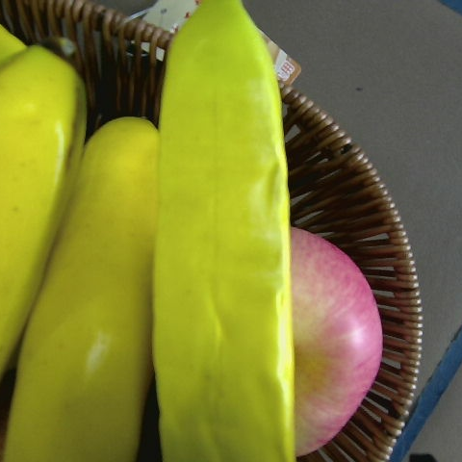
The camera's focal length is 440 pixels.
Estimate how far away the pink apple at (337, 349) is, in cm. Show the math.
True span ≈ 6.2 cm
Edges: (335, 246), (340, 430)
Span in the image = √((340 - 335)² + (430 - 246)²) = 184 px
Depth = focal length × true span / span in the image = 440 × 6.2 / 184 = 14.8 cm
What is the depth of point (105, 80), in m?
0.19
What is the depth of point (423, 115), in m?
0.21
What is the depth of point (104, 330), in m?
0.12
